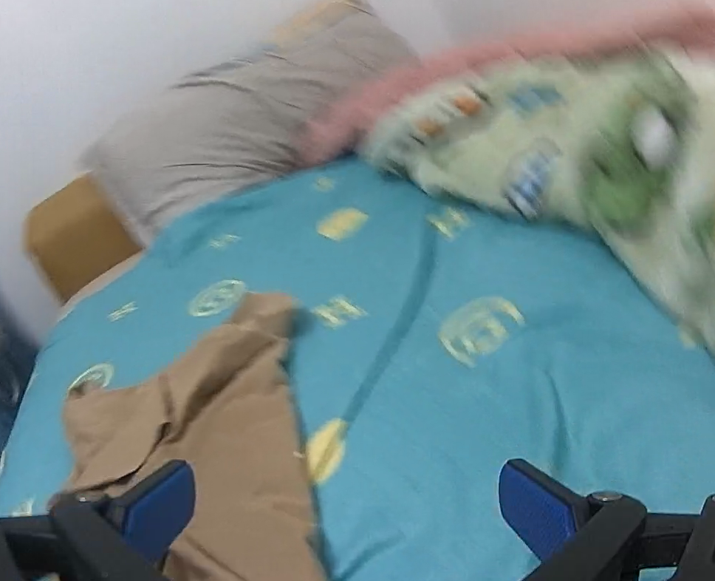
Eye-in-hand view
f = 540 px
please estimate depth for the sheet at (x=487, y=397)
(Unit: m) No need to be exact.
about 0.41 meters
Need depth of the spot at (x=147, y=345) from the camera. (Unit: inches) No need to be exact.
about 26 inches
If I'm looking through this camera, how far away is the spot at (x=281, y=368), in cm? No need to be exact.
about 49 centimeters
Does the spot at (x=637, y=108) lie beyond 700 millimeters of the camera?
no
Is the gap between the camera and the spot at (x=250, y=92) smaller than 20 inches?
no
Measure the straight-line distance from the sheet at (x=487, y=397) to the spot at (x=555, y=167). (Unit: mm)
about 259 millimeters
